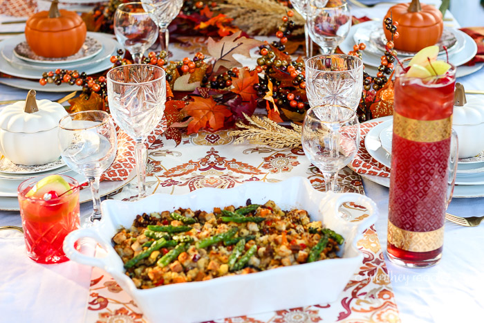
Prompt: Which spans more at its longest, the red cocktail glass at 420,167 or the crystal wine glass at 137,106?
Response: red cocktail glass

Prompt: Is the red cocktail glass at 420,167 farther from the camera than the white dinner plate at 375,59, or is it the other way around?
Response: white dinner plate

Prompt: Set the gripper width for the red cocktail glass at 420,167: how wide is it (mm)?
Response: 77

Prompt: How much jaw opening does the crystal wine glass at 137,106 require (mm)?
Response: 77

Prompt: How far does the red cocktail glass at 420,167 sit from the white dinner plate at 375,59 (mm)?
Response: 690

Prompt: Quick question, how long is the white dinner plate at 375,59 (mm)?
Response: 270

